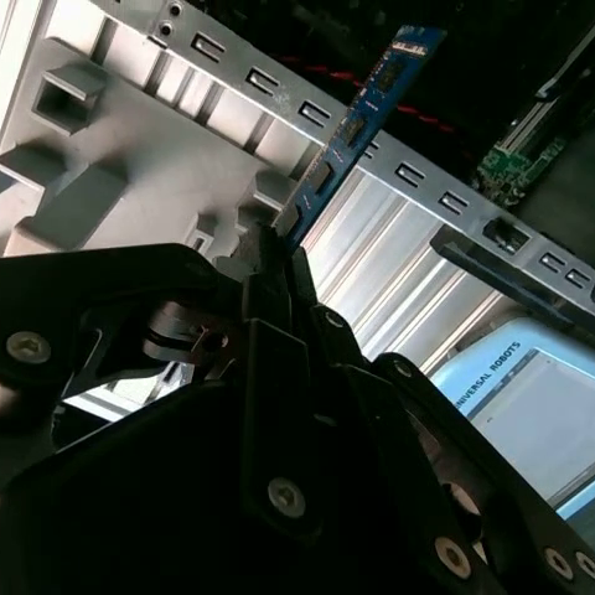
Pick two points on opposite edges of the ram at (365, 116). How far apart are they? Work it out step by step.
Actual size ~ 7.0 cm
Edge pixels: (287, 234), (425, 28)
Apparent size = sqrt((425 - 287)**2 + (234 - 28)**2) = 248 px
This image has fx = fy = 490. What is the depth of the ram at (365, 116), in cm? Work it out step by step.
Distance = focal length * actual size / apparent size = 490 * 7.0 / 248 = 13.8 cm
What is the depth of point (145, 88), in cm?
33.4
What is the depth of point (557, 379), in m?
0.417
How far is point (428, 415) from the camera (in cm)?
11.0
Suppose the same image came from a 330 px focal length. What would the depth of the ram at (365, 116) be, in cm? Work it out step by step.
Distance = focal length * actual size / apparent size = 330 * 7.0 / 248 = 9.3 cm
